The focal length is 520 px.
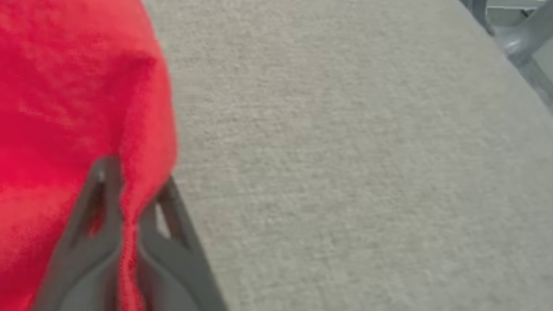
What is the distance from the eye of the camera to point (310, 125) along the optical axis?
0.188 metres

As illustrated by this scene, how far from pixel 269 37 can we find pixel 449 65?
9.0cm

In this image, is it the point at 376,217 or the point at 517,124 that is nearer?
the point at 376,217

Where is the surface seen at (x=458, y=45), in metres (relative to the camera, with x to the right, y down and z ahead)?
(0.083, -0.053, 0.270)

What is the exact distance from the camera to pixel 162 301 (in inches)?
2.79

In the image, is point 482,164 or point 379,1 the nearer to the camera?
point 482,164

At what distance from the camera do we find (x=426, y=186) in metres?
0.198

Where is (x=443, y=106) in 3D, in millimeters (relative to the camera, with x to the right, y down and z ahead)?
(66, -20, 232)

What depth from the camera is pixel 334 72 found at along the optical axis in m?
0.212

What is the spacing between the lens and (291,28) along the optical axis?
21.7 centimetres

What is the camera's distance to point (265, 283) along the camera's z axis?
5.73 inches

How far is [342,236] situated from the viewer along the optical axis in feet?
0.549

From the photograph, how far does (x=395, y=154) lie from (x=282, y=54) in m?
0.055

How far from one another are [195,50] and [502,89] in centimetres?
14.8

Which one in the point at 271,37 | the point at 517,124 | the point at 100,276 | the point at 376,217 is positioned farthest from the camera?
the point at 517,124

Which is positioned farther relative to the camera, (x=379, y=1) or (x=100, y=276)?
(x=379, y=1)

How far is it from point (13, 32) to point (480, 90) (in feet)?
0.672

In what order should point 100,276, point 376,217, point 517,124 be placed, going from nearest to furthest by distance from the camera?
point 100,276
point 376,217
point 517,124

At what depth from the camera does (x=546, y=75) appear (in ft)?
2.704

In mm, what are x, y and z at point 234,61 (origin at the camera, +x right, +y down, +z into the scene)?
(-15, -35, 190)

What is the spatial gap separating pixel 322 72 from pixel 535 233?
9.4cm

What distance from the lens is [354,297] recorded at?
15.7cm

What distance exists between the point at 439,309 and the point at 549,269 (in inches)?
2.12
